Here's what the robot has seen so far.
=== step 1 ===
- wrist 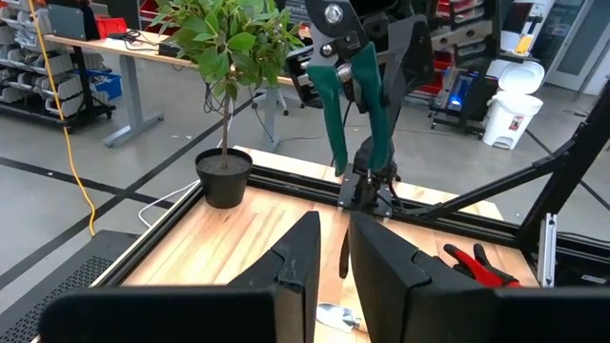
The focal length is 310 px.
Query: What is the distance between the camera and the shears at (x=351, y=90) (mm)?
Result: The shears at (x=351, y=90) have a depth from the camera of 230 millimetres.
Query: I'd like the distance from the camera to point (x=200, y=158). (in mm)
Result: Point (x=200, y=158) is at a depth of 677 millimetres.
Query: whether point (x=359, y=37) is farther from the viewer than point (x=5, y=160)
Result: nope
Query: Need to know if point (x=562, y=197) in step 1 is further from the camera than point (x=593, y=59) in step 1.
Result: nope
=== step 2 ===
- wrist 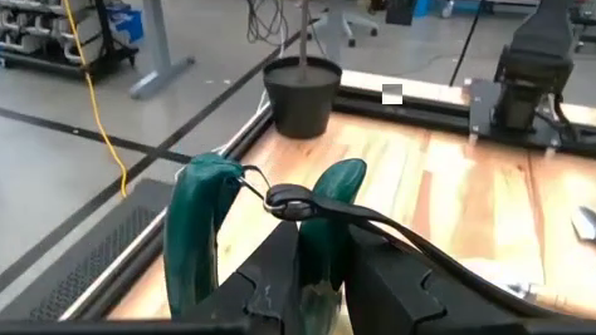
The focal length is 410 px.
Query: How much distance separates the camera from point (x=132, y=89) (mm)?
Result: Looking through the camera, point (x=132, y=89) is about 2606 millimetres away.
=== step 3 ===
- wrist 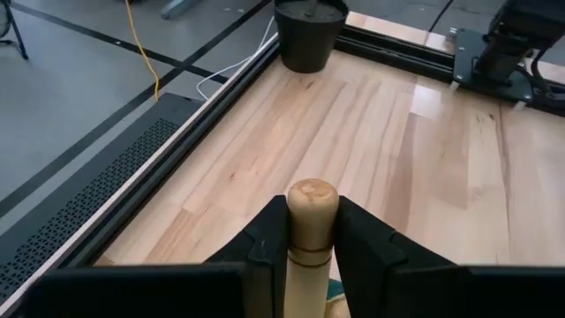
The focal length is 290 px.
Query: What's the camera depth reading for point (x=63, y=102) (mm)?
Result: Point (x=63, y=102) is at a depth of 1592 millimetres.
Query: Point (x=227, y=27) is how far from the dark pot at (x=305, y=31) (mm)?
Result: The distance of the dark pot at (x=305, y=31) from point (x=227, y=27) is about 2071 millimetres.
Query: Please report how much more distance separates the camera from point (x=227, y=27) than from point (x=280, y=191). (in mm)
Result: The camera's distance to point (x=227, y=27) is greater than its distance to point (x=280, y=191) by 1906 millimetres.
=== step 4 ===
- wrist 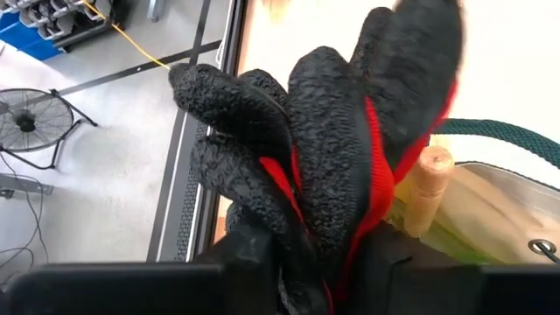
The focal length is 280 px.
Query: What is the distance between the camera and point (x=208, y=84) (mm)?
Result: The distance between the lens and point (x=208, y=84) is 78 millimetres.
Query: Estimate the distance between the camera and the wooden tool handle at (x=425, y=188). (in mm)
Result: From the viewpoint of this photo, the wooden tool handle at (x=425, y=188) is 139 millimetres away.
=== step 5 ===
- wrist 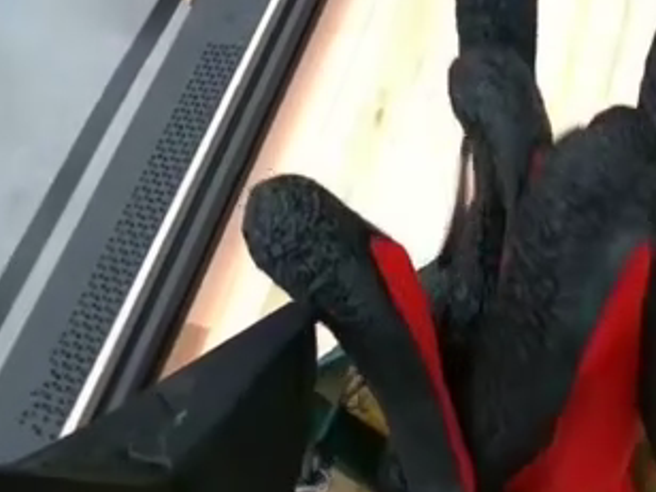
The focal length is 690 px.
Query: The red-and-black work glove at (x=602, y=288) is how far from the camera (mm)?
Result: In camera coordinates, the red-and-black work glove at (x=602, y=288) has a depth of 95 millimetres.
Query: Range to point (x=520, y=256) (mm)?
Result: In this image, the depth of point (x=520, y=256) is roughly 101 millimetres.
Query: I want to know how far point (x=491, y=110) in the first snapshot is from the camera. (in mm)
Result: As far as I can tell, point (x=491, y=110) in the first snapshot is 3587 millimetres from the camera.
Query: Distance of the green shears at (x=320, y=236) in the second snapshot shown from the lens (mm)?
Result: Seen from the camera, the green shears at (x=320, y=236) in the second snapshot shown lies at a depth of 91 millimetres.
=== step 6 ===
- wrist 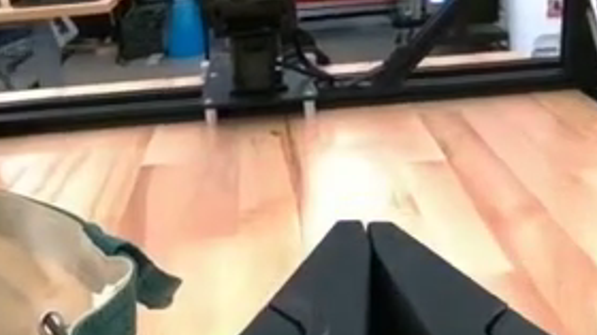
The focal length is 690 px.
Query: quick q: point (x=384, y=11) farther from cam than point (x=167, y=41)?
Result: yep
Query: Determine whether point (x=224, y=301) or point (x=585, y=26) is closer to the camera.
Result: Of point (x=585, y=26) and point (x=224, y=301), the one nearer the lens is point (x=224, y=301).
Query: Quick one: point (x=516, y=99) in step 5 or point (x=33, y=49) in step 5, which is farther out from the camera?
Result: Between point (x=33, y=49) in step 5 and point (x=516, y=99) in step 5, the greater distance from the camera belongs to point (x=33, y=49) in step 5.
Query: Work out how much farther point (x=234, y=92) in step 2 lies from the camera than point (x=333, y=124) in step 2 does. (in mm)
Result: The depth gap between point (x=333, y=124) in step 2 and the farther point (x=234, y=92) in step 2 is 2008 millimetres.
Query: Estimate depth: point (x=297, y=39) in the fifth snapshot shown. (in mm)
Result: As far as I can tell, point (x=297, y=39) in the fifth snapshot shown is 426 millimetres from the camera.
